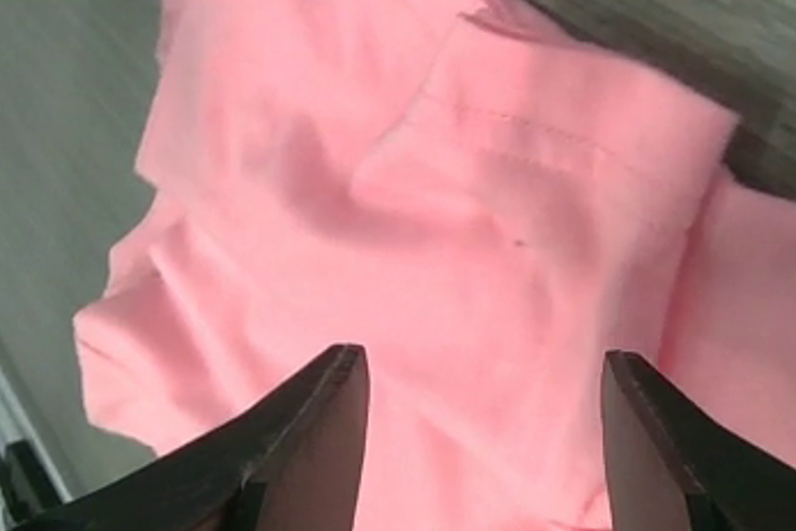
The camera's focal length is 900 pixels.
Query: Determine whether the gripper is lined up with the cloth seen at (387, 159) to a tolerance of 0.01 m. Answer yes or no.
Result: No
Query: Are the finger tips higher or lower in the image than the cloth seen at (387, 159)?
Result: The finger tips are lower in the image.
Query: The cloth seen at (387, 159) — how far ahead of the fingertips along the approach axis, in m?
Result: In the gripper's forward direction, the gap from the tips to the cloth seen at (387, 159) measures 0.058 m.
